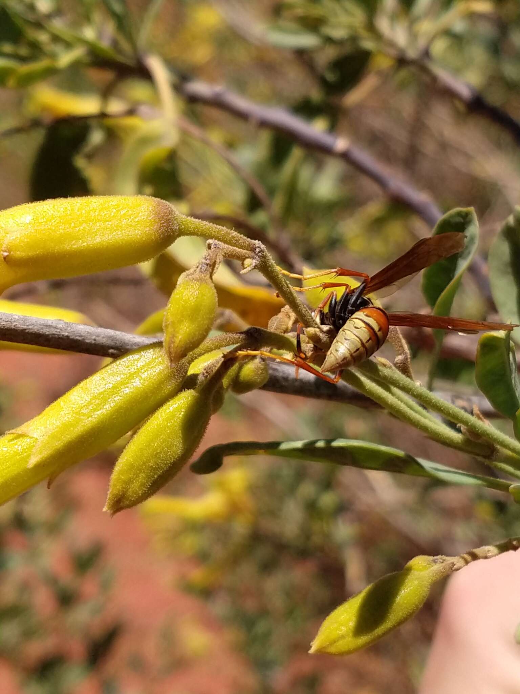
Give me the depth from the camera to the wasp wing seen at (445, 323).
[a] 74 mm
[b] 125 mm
[b] 125 mm
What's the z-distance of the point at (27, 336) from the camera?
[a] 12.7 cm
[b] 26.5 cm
[a] 12.7 cm
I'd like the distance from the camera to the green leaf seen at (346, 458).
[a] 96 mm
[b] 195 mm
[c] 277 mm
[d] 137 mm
[d] 137 mm
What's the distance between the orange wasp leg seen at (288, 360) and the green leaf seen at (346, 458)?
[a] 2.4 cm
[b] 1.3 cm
[a] 2.4 cm
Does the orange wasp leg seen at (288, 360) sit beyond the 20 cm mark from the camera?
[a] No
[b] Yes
[a] No
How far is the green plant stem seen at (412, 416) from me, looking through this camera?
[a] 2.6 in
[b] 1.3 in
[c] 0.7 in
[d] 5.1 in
[d] 5.1 in
